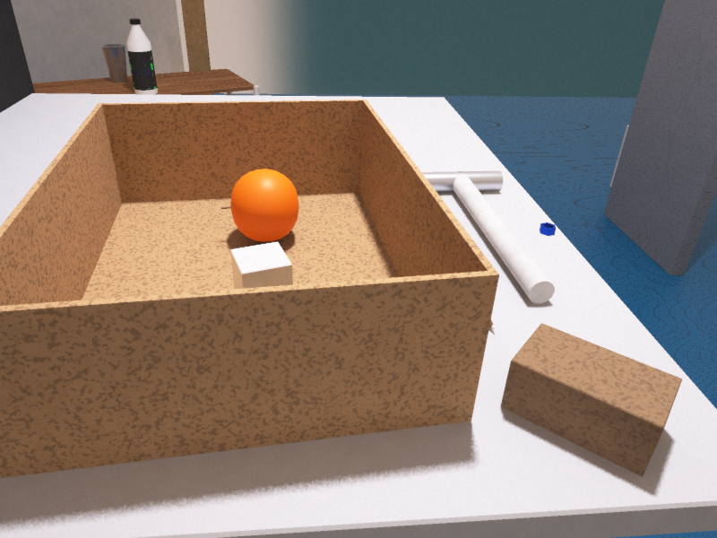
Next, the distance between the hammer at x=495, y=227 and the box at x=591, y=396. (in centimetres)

27.6cm

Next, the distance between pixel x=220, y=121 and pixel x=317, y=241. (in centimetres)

18.5cm

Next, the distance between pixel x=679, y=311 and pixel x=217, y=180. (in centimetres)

209.4cm

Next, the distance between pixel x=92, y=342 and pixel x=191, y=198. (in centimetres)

40.5cm

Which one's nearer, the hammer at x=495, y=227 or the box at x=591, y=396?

the box

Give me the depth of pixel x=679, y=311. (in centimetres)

218.0cm

